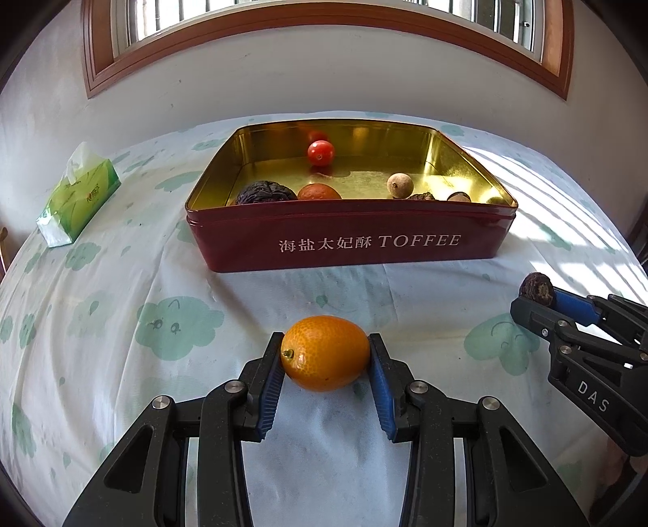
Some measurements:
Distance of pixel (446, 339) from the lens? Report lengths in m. about 0.129 metres
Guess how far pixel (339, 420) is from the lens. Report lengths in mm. about 103 millimetres
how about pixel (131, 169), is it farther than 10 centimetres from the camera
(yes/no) yes
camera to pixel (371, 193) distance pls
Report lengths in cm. about 22.4 centimetres
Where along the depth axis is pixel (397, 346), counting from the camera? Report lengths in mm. about 128 millimetres
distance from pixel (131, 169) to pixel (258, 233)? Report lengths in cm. about 39.5 centimetres
